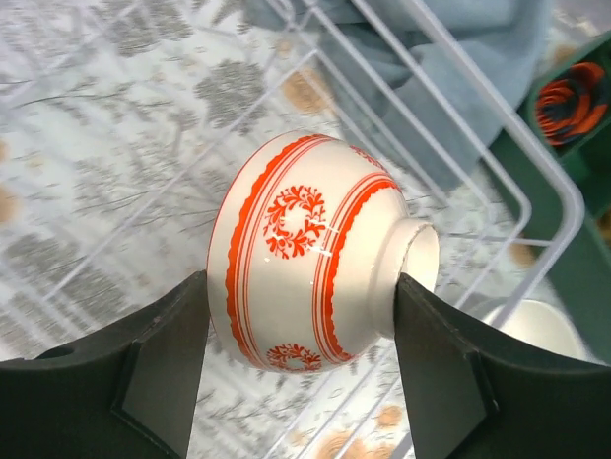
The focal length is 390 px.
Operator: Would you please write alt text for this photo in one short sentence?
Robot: A black gripper holds a cream bowl with orange-red decoration above a white wire rack.
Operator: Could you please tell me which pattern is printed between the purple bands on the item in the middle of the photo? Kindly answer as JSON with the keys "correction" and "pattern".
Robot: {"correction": "The bands are orange-red, not purple.", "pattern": "leafy floral motifs"}
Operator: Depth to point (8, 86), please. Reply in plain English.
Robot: Close to 276 mm.
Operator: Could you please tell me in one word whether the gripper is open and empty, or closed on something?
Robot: Closed
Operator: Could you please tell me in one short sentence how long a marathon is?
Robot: A marathon is about 42.2 kilometres long.
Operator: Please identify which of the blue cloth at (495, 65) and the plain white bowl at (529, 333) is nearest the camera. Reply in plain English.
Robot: The blue cloth, by the look of it.
